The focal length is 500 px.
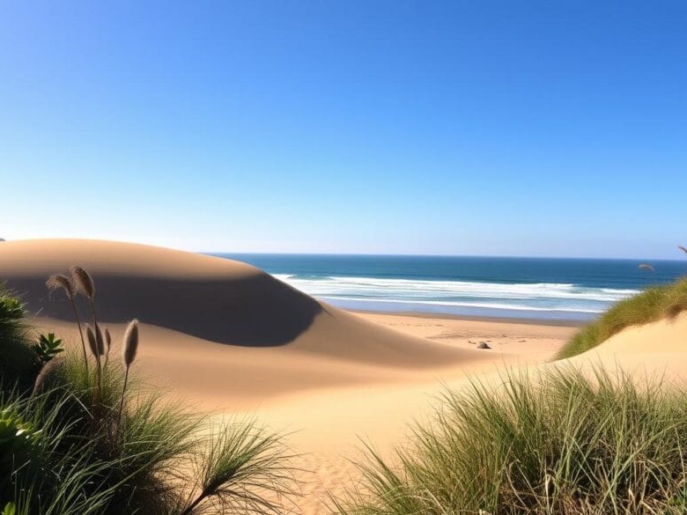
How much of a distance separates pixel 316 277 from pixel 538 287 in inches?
1135

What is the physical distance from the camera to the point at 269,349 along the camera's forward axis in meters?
15.5

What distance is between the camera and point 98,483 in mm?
2506

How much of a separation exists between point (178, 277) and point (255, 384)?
298 inches

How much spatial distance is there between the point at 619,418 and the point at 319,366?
38.0 ft

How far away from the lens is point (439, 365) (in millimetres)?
16983

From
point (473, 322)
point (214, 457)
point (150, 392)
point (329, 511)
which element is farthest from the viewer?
point (473, 322)

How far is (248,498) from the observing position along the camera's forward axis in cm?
281

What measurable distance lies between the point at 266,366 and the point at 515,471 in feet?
35.2

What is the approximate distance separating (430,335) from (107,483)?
2308 centimetres

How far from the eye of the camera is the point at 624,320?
1226 cm

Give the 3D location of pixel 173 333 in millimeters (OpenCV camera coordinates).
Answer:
(-5033, 2240, 14397)

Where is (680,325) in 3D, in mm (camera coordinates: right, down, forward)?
(6932, 1407, 10755)

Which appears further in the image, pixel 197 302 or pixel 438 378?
pixel 197 302

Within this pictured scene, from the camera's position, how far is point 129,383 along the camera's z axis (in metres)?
3.94

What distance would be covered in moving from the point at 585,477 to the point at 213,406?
785cm

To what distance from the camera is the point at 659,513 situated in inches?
85.9

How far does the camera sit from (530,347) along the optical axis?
69.5 feet

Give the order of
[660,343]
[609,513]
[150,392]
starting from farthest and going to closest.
[660,343], [150,392], [609,513]

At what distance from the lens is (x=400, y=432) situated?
5.83m

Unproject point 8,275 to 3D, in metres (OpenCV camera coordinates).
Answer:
(-9.85, 0.55, 14.05)

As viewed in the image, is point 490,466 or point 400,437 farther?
point 400,437

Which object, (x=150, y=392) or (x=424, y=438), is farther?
(x=150, y=392)
